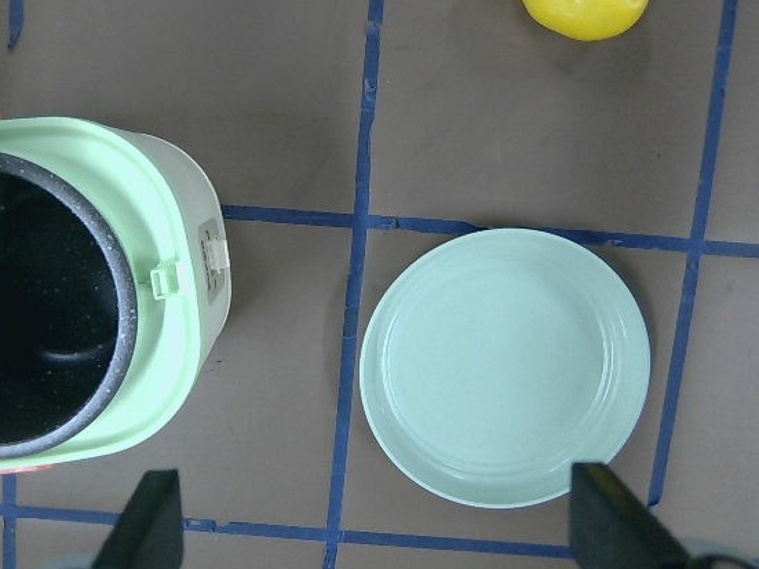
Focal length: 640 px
[request] find the forward offset of the green plate located at <506, 361> from the fingertips along the tool axis
(in inches)
[reply] 11.6 inches.
[request] Horizontally speaking, is the green plate located at <506, 361> right of the tool tip?
[reply] Yes.
